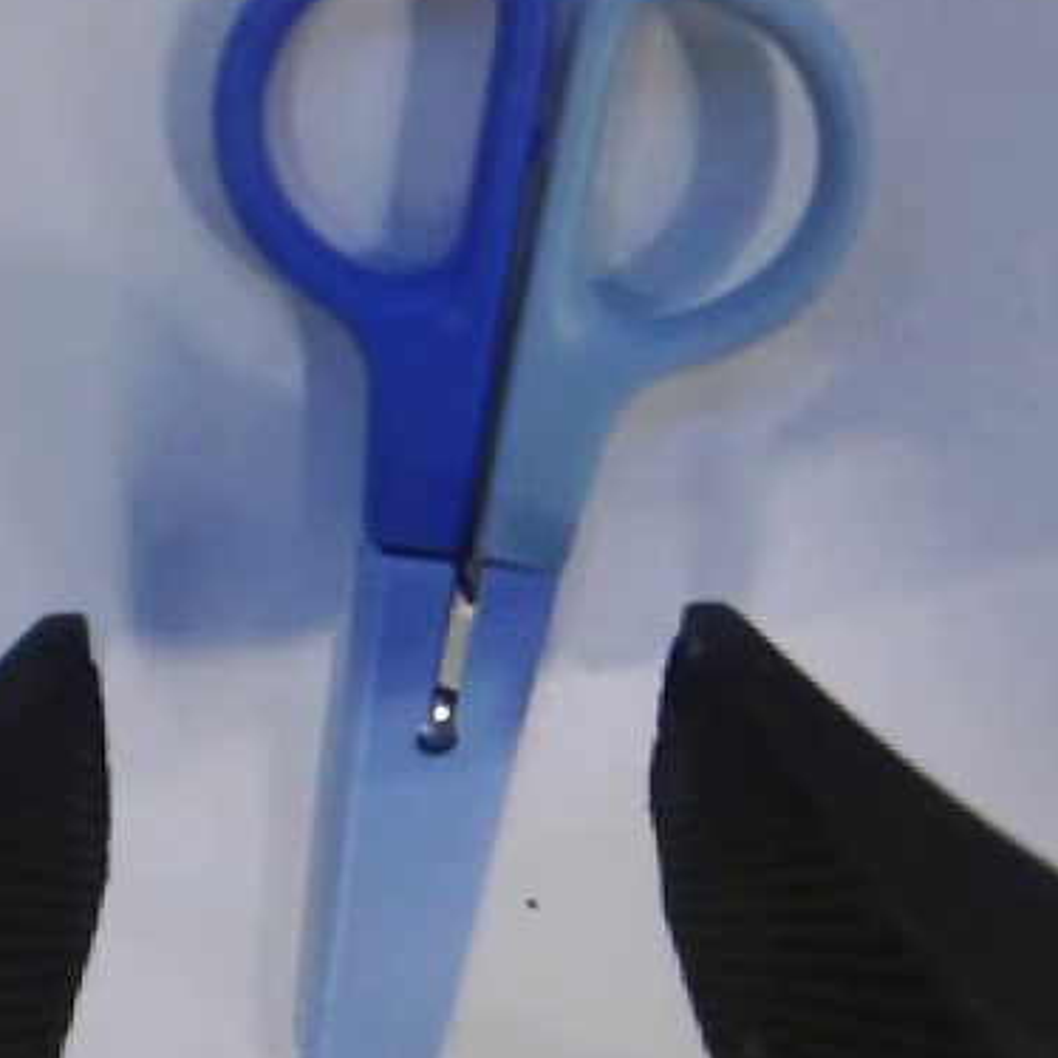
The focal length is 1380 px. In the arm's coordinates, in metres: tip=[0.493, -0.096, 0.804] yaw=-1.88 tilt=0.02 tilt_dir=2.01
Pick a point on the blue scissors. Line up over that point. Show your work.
Blue scissors: pixel (473, 468)
Going straight down, the gripper lands at: (373, 614)
Gap right in the image ≈ 0.009 m
Gap up in the image ≈ 0.013 m
Image right, in the arm's axes = (cos(yaw), sin(yaw)) = (cos(-1.88), sin(-1.88)) = (-0.304, -0.953)
Image up, in the arm's axes = (-sin(yaw), cos(yaw)) = (0.953, -0.304)
Move = gap right × image right + gap up × image up = 0.009 × (-0.304, -0.953) + 0.013 × (0.953, -0.304) = (0.010, -0.013) m
Goal = tip + move = (0.493, -0.096) + (0.010, -0.013) = (0.503, -0.109) m
Length of the move = √(0.010² + (-0.013)²) = 0.016 m
Lined up before moving (within 0.02 m)? 0.016 < 0.02, so yes
